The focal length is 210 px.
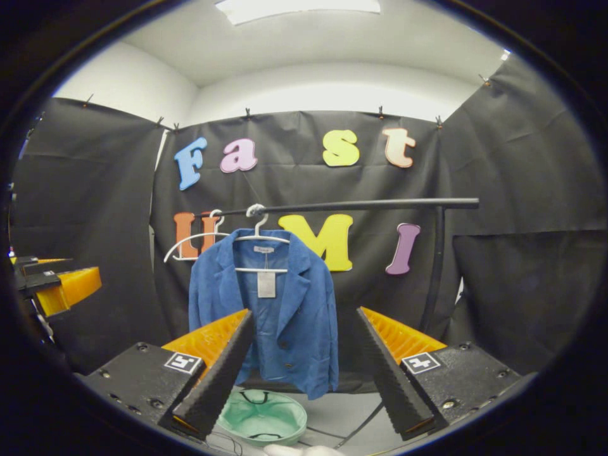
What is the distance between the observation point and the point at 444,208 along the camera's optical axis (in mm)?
246

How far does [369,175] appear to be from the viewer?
0.980 m

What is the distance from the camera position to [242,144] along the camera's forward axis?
1.043 meters

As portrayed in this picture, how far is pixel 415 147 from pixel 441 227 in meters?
0.978

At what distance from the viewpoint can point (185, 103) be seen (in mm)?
1284

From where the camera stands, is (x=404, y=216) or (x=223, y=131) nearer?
(x=404, y=216)

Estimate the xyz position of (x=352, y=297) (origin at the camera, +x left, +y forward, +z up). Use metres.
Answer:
(-0.246, 0.947, -0.400)

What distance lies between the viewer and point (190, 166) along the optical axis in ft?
3.440

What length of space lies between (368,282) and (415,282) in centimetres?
27.4

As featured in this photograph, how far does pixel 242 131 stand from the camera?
1062 millimetres

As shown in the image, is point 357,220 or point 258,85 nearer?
point 357,220

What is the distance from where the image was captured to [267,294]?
0.546 metres

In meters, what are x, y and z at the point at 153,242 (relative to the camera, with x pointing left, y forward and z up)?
(0.954, 1.021, -0.099)

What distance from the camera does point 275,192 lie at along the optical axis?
1011 millimetres

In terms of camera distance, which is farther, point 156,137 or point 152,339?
point 156,137

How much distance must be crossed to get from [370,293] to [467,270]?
0.516m

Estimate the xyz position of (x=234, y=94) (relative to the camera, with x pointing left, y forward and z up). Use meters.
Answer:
(0.622, 1.363, 1.369)

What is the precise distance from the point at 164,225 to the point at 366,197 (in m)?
1.170

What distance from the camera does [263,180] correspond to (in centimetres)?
102.0

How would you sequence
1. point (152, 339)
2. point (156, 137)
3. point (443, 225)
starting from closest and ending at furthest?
1. point (443, 225)
2. point (152, 339)
3. point (156, 137)

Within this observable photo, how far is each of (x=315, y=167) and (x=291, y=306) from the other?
801 mm

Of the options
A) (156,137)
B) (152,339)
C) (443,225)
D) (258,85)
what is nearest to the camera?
(443,225)

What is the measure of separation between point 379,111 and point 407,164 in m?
0.487
